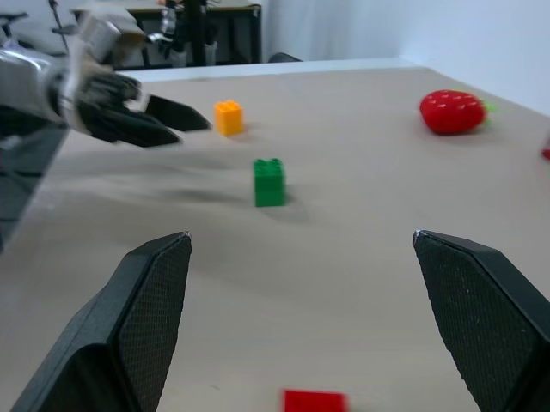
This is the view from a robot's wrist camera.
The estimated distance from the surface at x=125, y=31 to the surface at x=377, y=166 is 0.304 m.
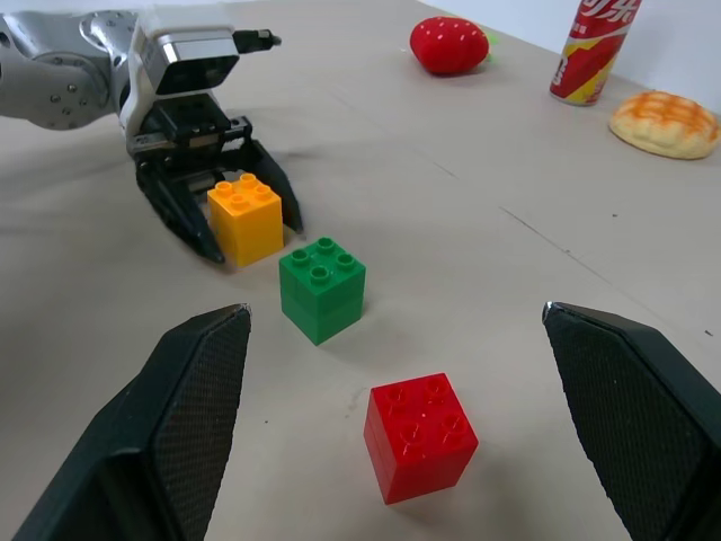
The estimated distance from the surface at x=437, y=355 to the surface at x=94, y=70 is 0.270 m.
